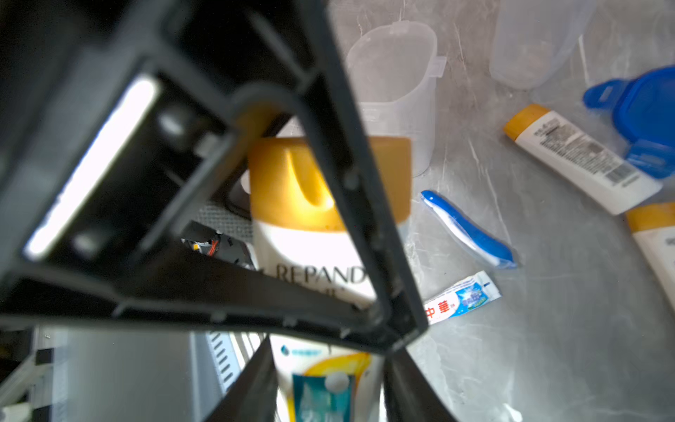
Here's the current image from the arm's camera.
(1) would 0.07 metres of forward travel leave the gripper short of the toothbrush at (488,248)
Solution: yes
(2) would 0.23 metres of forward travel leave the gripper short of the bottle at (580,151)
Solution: no
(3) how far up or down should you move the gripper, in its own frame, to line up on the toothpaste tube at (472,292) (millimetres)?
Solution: You'd move 86 millimetres down.
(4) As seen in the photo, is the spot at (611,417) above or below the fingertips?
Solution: The spot at (611,417) appears below the fingertips in the photo.
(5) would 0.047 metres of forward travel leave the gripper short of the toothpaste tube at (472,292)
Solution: yes
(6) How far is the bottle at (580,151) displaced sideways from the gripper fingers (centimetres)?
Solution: From here, 22.8 centimetres right.
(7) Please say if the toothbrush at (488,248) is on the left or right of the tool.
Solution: My answer: right.
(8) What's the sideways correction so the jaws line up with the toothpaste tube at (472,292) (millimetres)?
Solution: Best guess: 137 millimetres right.
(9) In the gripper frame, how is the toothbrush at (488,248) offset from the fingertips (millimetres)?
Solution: The gripper should go 153 millimetres right, 50 millimetres down and 128 millimetres forward.
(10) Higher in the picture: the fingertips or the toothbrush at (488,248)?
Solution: The toothbrush at (488,248) is higher in the picture.
